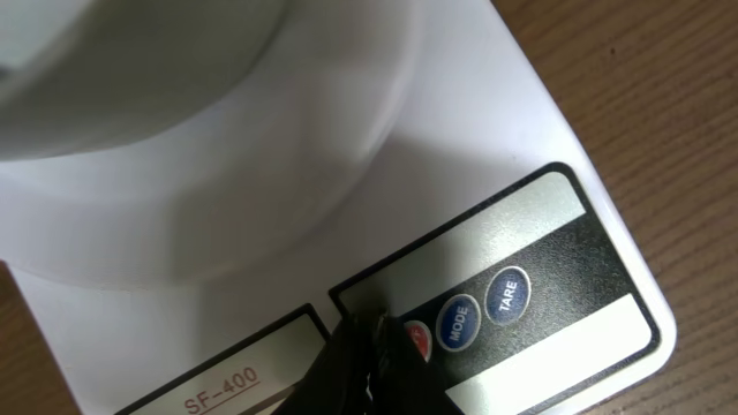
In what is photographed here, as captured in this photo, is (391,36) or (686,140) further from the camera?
(686,140)

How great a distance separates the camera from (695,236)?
10.7 cm

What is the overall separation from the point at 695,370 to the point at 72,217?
0.566ft

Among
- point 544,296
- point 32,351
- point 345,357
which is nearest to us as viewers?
point 345,357

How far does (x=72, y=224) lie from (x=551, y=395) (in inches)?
5.03

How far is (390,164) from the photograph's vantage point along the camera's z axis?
91 mm

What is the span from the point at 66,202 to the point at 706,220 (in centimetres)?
17.2

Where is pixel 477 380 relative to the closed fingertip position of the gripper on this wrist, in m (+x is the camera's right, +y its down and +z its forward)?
(0.028, 0.011, 0.001)

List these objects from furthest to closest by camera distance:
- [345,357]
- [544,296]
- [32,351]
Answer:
[32,351] → [544,296] → [345,357]

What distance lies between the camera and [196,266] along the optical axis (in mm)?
93

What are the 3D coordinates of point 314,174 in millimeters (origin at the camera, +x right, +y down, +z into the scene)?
(-14, -8, 90)

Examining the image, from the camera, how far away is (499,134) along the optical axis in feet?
0.298

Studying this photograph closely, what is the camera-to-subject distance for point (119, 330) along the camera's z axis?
0.330ft

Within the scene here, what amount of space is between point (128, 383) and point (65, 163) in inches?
2.38

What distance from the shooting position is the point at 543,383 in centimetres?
9.6

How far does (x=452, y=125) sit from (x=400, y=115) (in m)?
0.013

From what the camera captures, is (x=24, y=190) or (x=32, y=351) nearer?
(x=24, y=190)

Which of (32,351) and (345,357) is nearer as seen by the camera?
(345,357)

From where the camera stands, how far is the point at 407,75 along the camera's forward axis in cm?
8.8

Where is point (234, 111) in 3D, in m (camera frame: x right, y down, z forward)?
(-0.033, -0.023, 0.089)

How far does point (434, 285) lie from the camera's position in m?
0.094

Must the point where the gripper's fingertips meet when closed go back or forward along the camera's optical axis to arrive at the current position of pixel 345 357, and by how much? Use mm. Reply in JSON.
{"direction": "back", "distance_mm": 24}

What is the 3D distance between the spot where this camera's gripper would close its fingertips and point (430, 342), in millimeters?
16

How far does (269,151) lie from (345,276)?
36 millimetres

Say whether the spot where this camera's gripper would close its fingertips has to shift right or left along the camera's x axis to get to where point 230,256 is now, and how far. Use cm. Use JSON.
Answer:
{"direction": "left", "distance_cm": 3.4}

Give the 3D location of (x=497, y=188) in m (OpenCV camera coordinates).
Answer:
(0.031, -0.005, 0.091)

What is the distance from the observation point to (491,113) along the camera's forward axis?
0.297 feet
